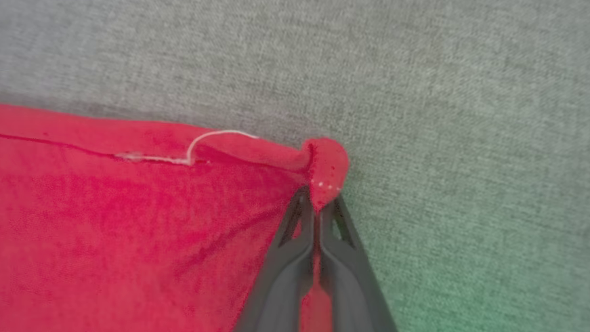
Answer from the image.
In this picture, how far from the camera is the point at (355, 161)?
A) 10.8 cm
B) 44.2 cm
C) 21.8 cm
A
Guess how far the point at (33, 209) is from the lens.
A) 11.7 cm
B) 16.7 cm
A
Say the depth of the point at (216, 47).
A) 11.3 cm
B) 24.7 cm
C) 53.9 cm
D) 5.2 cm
A
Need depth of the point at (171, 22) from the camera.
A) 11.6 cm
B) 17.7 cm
A
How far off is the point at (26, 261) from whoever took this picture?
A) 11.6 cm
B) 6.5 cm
A
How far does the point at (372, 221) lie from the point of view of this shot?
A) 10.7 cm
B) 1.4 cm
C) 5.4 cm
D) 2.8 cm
A
